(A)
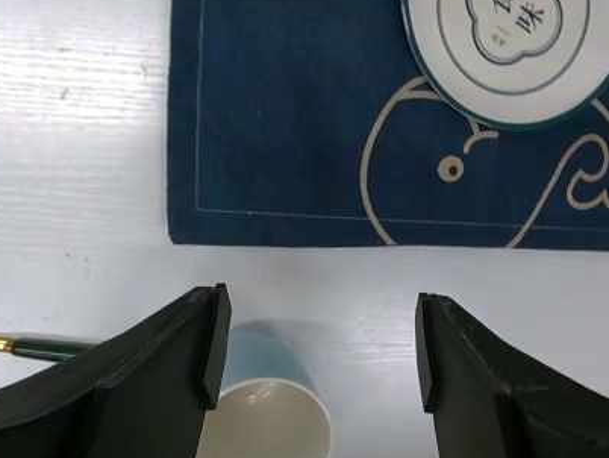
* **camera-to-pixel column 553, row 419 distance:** 6.9cm
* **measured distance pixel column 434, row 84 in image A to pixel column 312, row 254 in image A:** 14.1cm
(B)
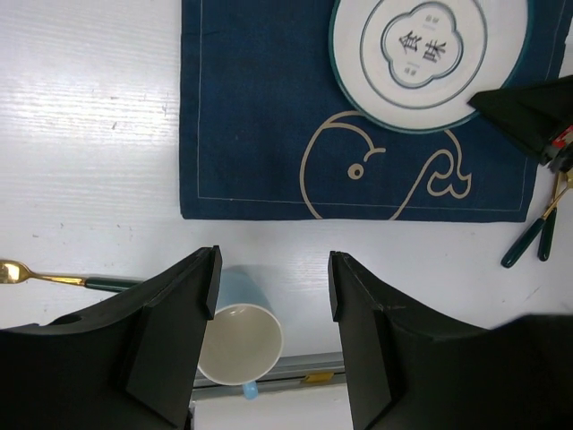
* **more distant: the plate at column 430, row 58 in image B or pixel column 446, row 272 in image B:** pixel column 446, row 272 in image B
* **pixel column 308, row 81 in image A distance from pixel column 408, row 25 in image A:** 7.4cm
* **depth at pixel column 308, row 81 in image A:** 39.0cm
